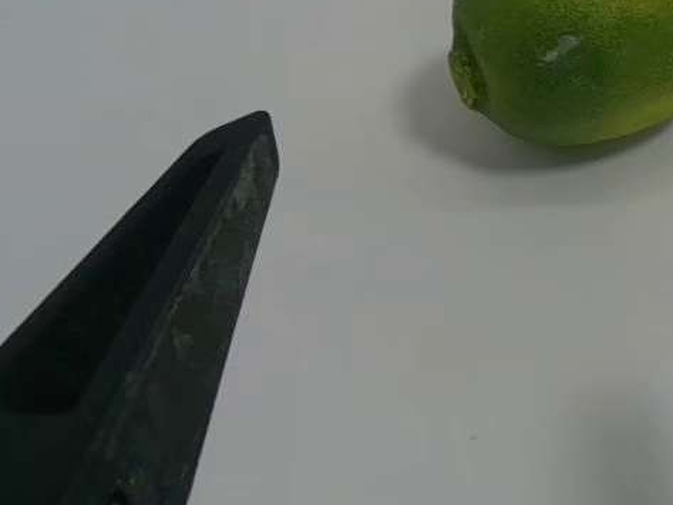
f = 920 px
<question>What's the camera depth reading for the spot at pixel column 325, row 142? Roughly is fine.</question>
<answer>300 millimeters, roughly.</answer>
<question>Check whether the distance from the camera to the spot at pixel column 369, row 362 is below 470 millimeters. Yes or no?</question>
<answer>yes</answer>
<question>What's the camera depth reading for the green oval fruit near column 601, row 23? Roughly is fine.</question>
<answer>It's roughly 232 millimeters from the lens.</answer>
<question>The spot at pixel column 377, row 447 — depth? Roughly is fine.</question>
<answer>Approximately 224 millimeters.</answer>
<question>The spot at pixel column 194, row 189 or the spot at pixel column 215, row 40, which one's closer?</question>
<answer>The spot at pixel column 194, row 189 is closer.</answer>
<question>i need the depth for the spot at pixel column 16, row 130
Roughly is fine.</question>
<answer>Roughly 340 millimeters.</answer>
<question>Depth reading at the spot at pixel column 87, row 403? Roughly is fine.</question>
<answer>Around 83 millimeters.</answer>
